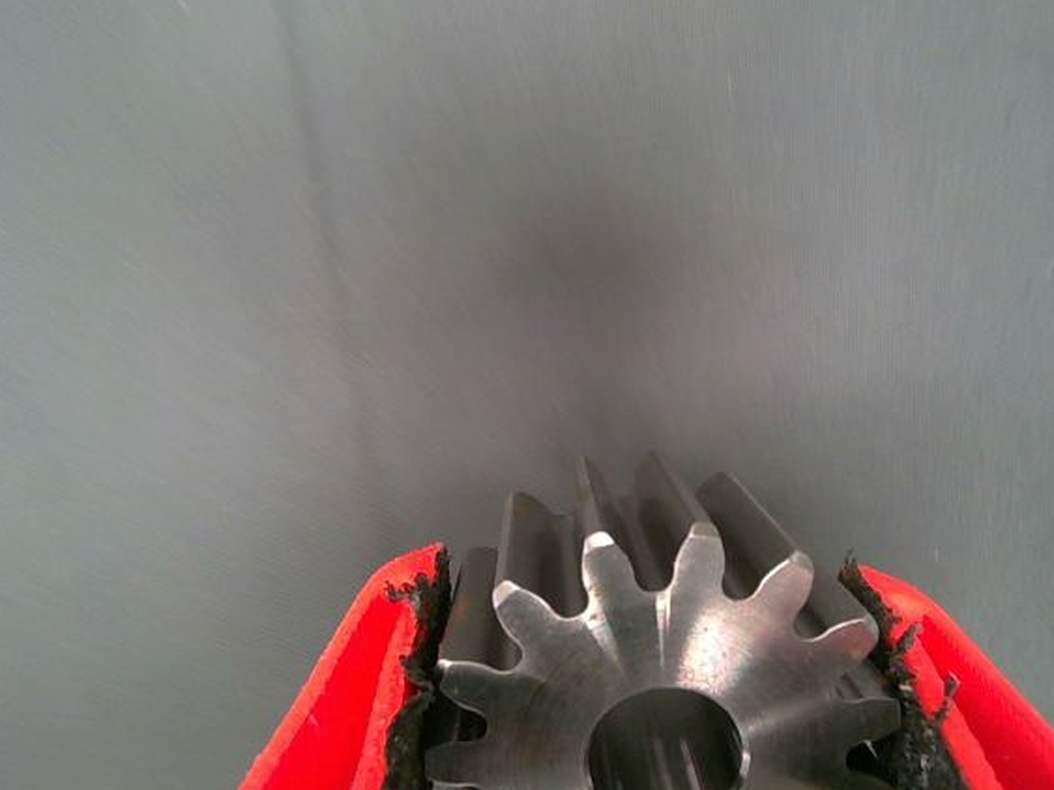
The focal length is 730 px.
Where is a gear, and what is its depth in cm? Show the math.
Location: (669, 714)
Edge pixels: (442, 652), (867, 652)
Size in the image = 867 - 442 = 425 px
Real size ≈ 4.3 cm
Distance from the camera = focal length × real size / size in the image = 730 × 4.3 / 425 = 7.4 cm
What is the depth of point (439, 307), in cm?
14.2
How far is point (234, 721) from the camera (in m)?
0.164
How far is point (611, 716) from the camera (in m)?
0.077
